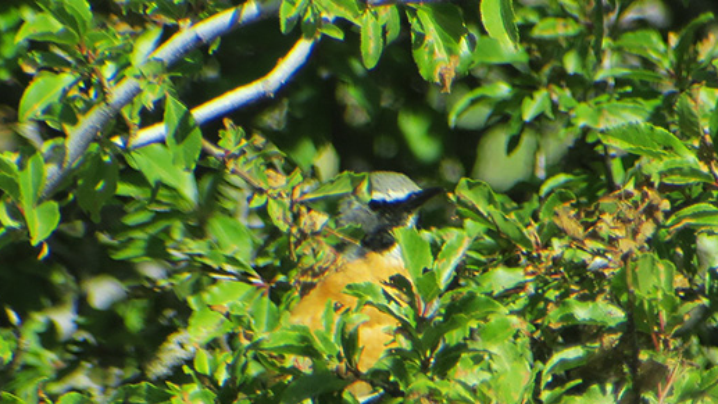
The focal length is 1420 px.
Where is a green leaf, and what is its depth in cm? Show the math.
Location: (646, 140)
Edge pixels: (600, 132), (693, 153)
Apparent size = √((693 - 600)² + (153 - 132)²) = 95 px
True size ≈ 2.9 cm
Depth = focal length · true size / apparent size = 1420 · 2.9 / 95 = 43.3 cm
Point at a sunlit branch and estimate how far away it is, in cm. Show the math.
Location: (235, 95)
Edge pixels: (128, 147), (314, 45)
Apparent size = √((314 - 128)² + (147 - 45)²) = 212 px
True size ≈ 6.6 cm
Depth = focal length · true size / apparent size = 1420 · 6.6 / 212 = 44.2 cm
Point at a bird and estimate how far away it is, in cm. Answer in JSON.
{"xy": [365, 268], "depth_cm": 50.2}
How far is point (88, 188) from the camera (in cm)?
39.7
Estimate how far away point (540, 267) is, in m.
0.448
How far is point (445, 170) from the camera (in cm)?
54.4
